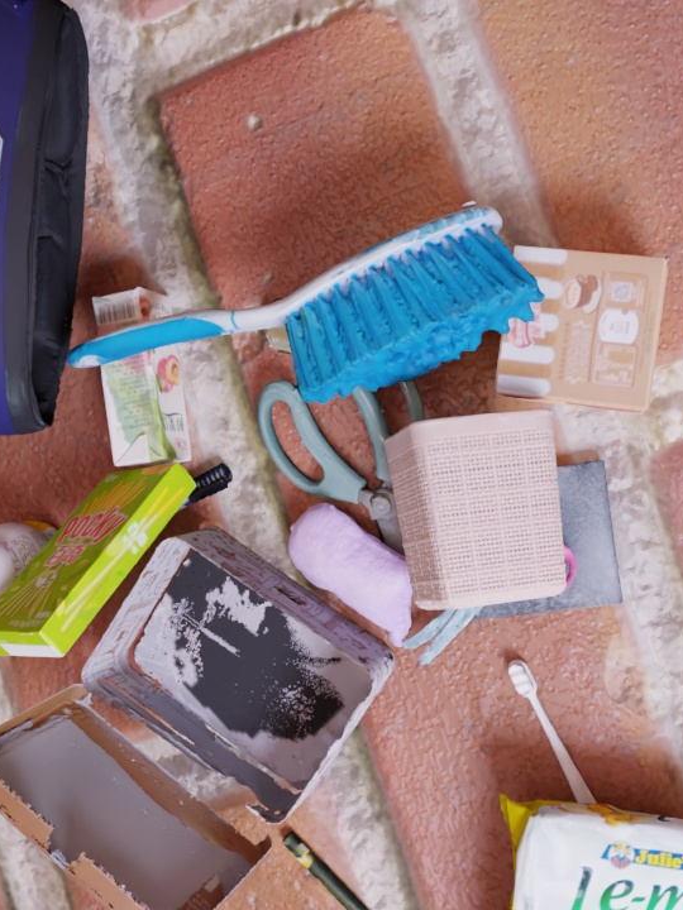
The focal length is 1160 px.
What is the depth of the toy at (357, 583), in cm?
79.1
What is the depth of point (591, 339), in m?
0.70
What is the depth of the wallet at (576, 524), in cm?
78.0
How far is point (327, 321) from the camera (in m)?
0.71
